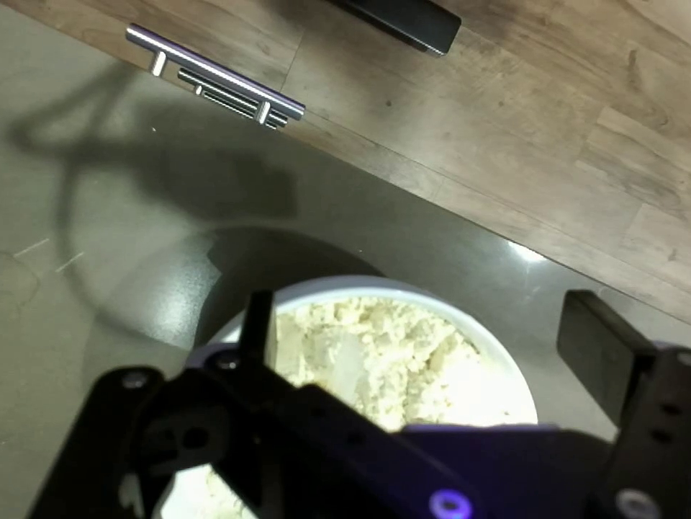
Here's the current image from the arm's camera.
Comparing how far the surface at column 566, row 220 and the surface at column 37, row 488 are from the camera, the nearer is the surface at column 37, row 488.
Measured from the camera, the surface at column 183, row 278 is 26.5 cm away.
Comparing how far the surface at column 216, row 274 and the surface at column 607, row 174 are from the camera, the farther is the surface at column 607, row 174.
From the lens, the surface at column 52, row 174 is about 24.3 cm away.
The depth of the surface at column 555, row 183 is 129.9 cm.
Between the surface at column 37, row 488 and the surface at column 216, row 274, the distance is 15.1 cm.
